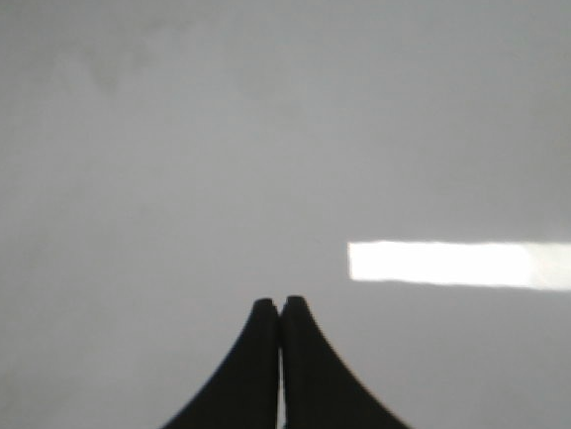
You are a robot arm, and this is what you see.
closest to cam between the spot at 258,163 and the spot at 207,334?
1: the spot at 207,334
2: the spot at 258,163

1

I want the one farther from the camera, the spot at 142,215 or the spot at 539,334.
1: the spot at 539,334
2: the spot at 142,215

2

What's the depth to the spot at 192,75?
1: 72 centimeters
2: 36 centimeters

2

